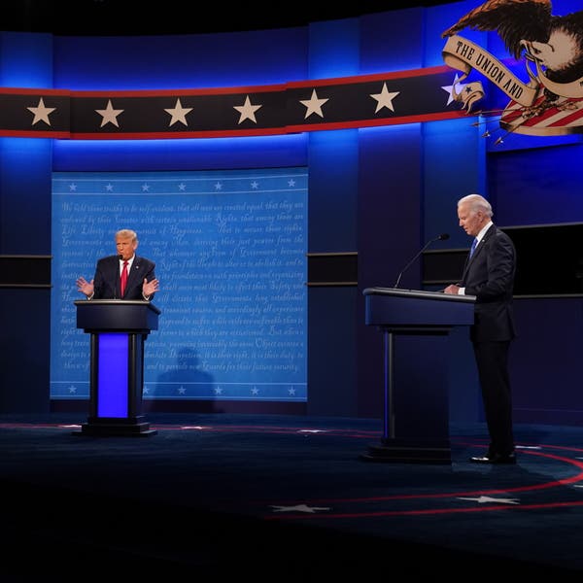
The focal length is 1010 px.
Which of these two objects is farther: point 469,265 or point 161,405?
point 161,405

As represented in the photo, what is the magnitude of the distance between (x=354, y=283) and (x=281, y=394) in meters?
1.34

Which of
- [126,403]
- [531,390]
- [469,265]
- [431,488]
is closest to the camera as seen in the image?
[431,488]

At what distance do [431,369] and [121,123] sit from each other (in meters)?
5.60

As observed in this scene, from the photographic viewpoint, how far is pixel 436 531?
3297mm

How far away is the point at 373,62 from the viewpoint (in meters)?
9.76

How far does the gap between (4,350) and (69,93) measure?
8.78 feet

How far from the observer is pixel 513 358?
9219 mm

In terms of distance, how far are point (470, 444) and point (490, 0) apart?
13.7ft

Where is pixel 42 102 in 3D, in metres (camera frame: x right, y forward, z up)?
(-2.52, 10.16, 1.91)

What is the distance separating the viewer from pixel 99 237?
10250 mm

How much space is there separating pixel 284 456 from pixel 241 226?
4.62 metres

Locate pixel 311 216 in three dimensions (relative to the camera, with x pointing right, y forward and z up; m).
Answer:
(0.20, 9.88, 0.74)

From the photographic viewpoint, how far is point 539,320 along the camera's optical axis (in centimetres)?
909

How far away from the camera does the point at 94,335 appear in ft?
24.0

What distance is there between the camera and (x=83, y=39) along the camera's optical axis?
10352mm

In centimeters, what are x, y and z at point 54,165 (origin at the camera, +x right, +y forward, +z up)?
(-243, 1033, 129)

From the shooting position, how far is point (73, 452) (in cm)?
601

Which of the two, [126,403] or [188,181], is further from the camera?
[188,181]

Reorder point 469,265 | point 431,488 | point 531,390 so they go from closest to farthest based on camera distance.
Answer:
point 431,488
point 469,265
point 531,390

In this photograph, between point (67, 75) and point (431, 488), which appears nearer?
point (431, 488)

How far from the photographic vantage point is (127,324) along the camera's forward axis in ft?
23.3

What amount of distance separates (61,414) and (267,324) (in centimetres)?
222
